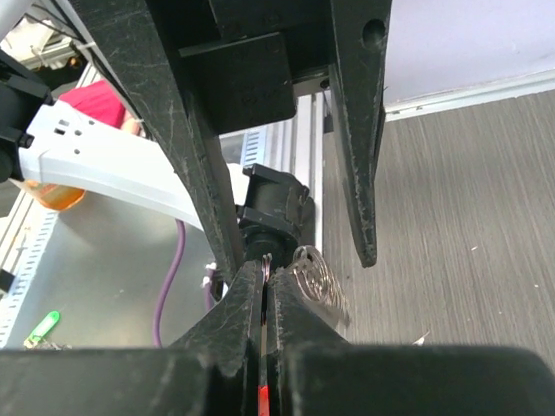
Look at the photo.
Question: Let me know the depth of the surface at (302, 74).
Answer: 182 millimetres

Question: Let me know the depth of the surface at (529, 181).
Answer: 492 millimetres

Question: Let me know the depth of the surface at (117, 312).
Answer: 572 millimetres

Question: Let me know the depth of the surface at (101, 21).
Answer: 126 millimetres

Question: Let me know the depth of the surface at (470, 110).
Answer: 580 millimetres

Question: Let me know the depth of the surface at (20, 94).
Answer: 364 millimetres

